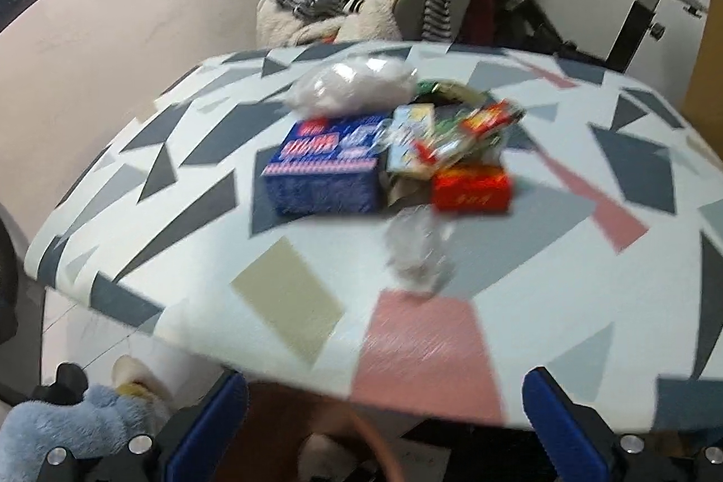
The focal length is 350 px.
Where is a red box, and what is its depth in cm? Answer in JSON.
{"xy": [473, 189], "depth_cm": 22.8}
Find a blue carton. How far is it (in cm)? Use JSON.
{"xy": [324, 170], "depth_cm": 22.5}
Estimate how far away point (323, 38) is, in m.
0.73
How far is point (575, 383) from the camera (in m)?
0.17
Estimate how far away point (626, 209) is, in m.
0.24
